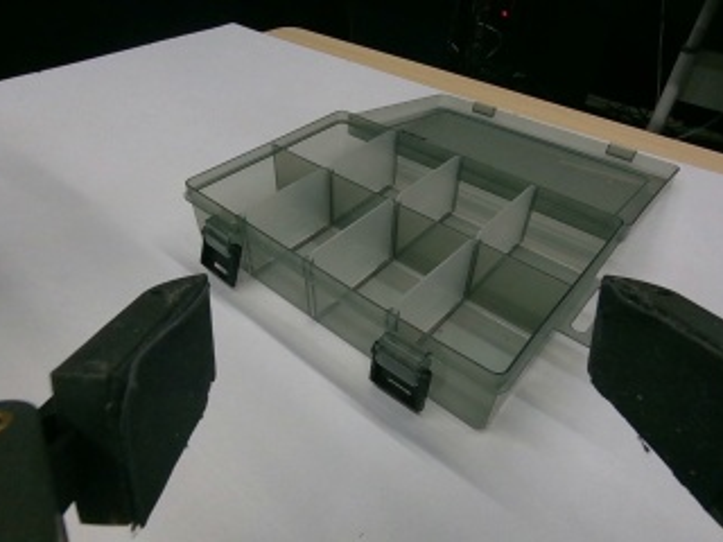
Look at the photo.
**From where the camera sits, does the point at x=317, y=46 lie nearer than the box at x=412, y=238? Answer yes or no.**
no

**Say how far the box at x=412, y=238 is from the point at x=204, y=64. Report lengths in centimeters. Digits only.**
37.5

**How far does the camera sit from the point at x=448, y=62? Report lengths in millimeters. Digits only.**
1798

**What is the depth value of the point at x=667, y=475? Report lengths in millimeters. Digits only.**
190

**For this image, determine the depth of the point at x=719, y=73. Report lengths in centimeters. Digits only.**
129.8

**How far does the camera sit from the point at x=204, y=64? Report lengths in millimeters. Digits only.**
515

